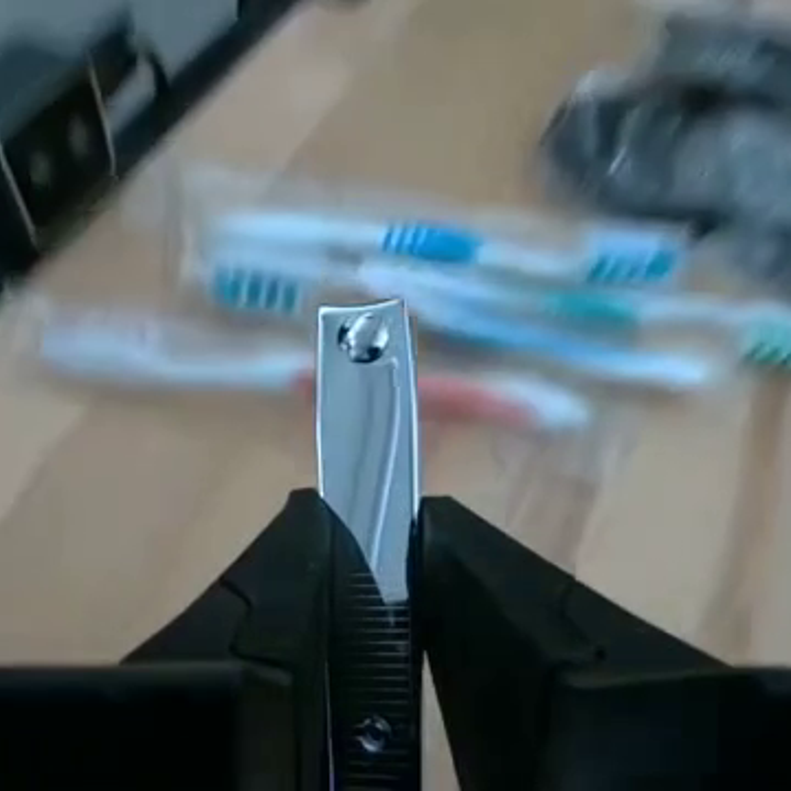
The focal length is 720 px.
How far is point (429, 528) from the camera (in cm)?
9.2
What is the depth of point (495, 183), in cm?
27.3
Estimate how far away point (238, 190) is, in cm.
25.4
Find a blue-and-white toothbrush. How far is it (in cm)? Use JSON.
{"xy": [625, 255], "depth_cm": 23.2}
